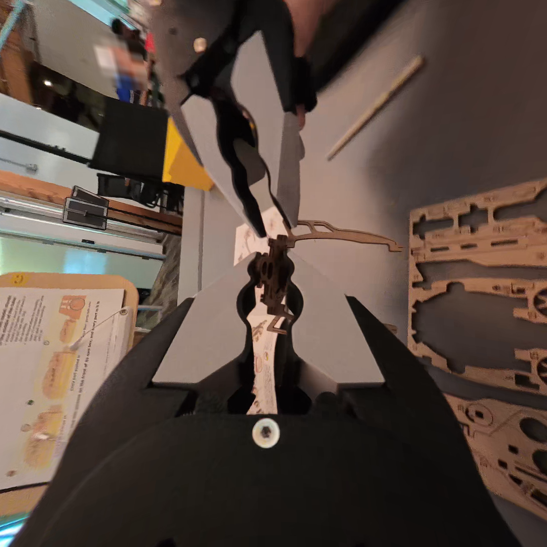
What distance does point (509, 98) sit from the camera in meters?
0.141

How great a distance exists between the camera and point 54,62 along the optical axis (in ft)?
16.132

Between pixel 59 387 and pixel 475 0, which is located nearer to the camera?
pixel 475 0

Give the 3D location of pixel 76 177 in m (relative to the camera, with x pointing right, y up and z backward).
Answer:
(-3.690, 1.796, -4.298)

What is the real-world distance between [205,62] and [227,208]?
0.326 m

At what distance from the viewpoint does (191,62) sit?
13.8 cm

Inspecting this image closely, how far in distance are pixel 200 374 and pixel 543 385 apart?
16.2 cm

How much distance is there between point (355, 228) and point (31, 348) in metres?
0.512

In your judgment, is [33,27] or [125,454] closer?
[125,454]

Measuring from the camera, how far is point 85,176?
14.390 feet

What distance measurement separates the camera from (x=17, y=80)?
4726 mm

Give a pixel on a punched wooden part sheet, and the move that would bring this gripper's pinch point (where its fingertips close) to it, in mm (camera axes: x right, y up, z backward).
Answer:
(474, 296), offset (123, -28, 13)

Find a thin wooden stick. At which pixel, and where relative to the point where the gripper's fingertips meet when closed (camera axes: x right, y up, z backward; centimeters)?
(375, 106), offset (9.5, 13.9, -5.8)

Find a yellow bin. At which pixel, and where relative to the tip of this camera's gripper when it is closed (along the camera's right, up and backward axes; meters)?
(183,165), offset (-0.186, 0.210, -0.324)

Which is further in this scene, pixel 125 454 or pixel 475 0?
pixel 475 0

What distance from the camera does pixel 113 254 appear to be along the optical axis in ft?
12.635

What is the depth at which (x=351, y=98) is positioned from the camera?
243 mm

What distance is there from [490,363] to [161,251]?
4.658 metres

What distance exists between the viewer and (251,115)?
134mm

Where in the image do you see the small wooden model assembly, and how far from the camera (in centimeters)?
(273, 281), 13.6 centimeters

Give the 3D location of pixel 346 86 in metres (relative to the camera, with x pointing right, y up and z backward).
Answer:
(0.080, 0.205, -0.251)
